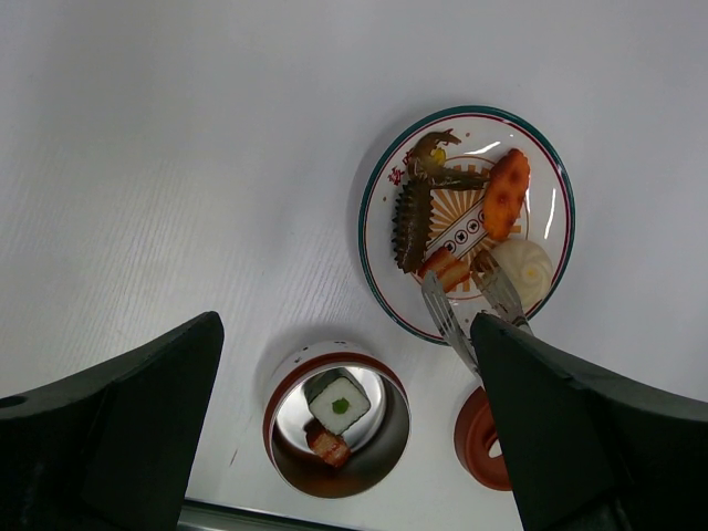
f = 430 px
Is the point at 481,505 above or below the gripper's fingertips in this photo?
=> below
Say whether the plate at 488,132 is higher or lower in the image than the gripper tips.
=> higher
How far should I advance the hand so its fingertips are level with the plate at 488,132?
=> about 0.237m
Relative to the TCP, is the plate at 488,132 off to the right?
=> yes
